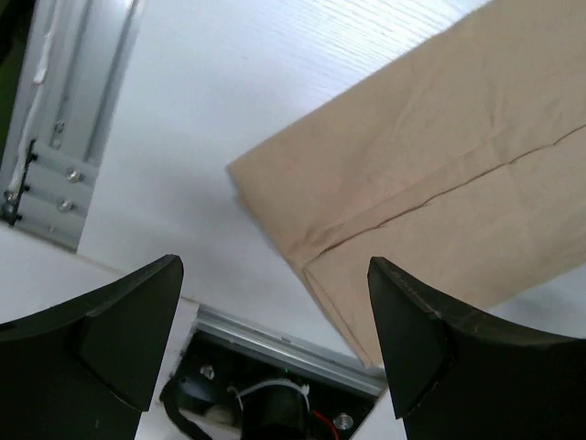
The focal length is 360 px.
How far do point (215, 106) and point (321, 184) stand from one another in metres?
0.102

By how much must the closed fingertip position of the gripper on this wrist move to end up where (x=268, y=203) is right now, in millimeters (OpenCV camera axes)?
(-9, -33, 147)

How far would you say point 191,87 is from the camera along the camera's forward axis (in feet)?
0.872

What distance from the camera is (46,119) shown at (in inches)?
11.46

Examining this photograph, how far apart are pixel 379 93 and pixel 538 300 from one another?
244 millimetres

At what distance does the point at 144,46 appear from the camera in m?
0.256

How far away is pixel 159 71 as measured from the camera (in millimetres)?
262

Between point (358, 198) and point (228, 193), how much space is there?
107 mm

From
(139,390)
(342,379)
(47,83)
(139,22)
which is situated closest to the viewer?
(139,390)

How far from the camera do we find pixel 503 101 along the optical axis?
0.271 m

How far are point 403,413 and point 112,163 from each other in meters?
0.270

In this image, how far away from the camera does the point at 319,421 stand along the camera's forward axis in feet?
1.220

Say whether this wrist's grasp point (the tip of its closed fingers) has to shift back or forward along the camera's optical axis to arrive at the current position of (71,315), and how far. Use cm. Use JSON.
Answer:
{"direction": "back", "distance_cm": 6.5}

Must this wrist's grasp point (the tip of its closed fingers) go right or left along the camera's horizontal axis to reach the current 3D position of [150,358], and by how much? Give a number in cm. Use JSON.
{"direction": "left", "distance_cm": 4.0}

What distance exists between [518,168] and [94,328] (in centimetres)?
31.8

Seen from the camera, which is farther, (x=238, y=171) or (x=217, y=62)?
(x=238, y=171)

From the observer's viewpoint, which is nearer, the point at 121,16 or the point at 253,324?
the point at 121,16

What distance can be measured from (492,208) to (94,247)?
13.42 inches

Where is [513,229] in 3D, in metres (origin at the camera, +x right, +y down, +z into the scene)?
(0.195, 0.005, 0.306)

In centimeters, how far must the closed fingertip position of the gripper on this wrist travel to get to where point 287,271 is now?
17.3

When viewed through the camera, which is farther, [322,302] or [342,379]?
[342,379]

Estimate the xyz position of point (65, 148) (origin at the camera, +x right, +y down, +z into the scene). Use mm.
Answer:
(-184, -62, 297)

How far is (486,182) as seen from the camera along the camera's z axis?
29.2 cm

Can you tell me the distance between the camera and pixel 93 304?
9.2 cm

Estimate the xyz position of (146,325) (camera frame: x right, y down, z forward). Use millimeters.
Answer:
(-45, 33, 115)

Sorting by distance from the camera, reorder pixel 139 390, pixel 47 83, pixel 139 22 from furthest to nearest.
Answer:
1. pixel 47 83
2. pixel 139 22
3. pixel 139 390

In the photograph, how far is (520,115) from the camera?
10.84 inches
